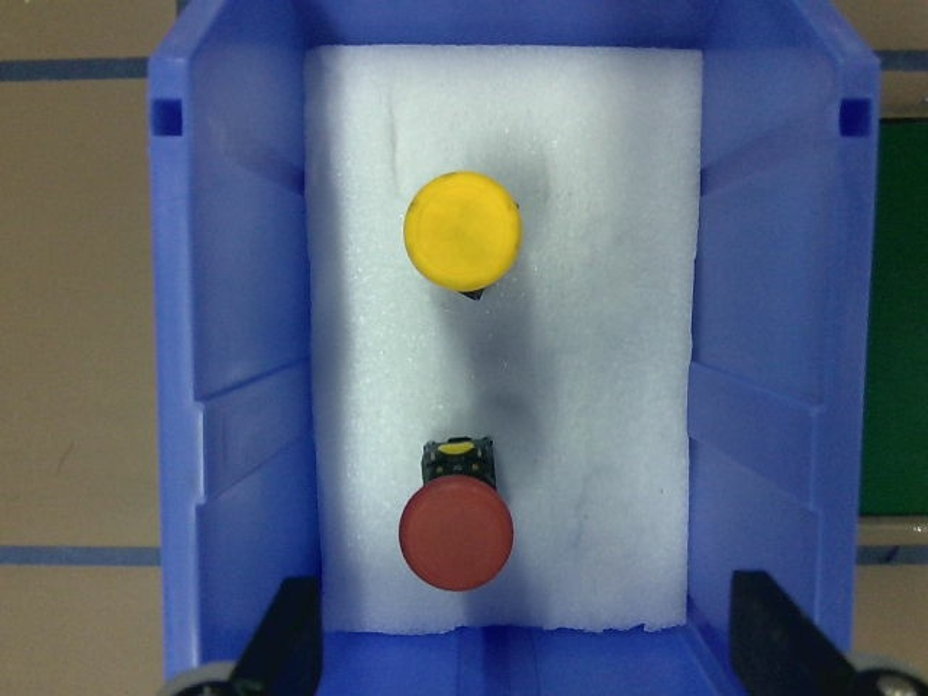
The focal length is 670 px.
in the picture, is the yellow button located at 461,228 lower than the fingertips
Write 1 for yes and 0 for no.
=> 0
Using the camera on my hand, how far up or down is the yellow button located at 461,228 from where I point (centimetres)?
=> Up by 9.0 centimeters
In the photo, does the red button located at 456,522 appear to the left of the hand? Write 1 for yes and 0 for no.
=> 1
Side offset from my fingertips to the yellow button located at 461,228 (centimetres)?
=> Left by 1.5 centimeters
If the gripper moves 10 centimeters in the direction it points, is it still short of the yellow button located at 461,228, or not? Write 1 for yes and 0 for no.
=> 0
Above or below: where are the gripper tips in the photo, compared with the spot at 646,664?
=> Above
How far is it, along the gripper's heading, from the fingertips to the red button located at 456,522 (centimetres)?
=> 6.4 centimeters
